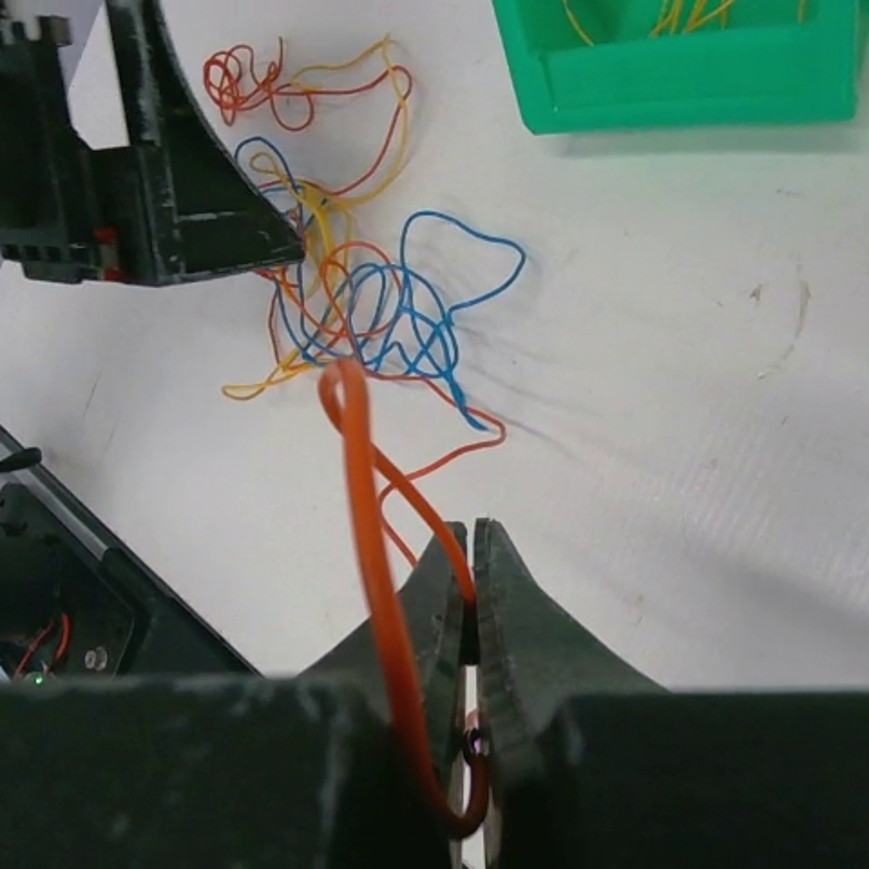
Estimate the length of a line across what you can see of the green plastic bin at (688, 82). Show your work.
Actual size ≈ 12.0 cm
Opposite edges: (509, 66), (859, 66)
Size in the image = 859 - 509 = 350 px
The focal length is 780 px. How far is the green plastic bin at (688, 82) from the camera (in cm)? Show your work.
Depth = focal length * actual size / size in the image = 780 * 12.0 / 350 = 26.7 cm
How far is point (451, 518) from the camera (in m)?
0.324
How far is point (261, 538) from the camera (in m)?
0.387
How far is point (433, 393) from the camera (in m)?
0.342
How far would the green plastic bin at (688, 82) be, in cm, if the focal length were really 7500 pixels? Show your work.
Depth = focal length * actual size / size in the image = 7500 * 12.0 / 350 = 257.1 cm
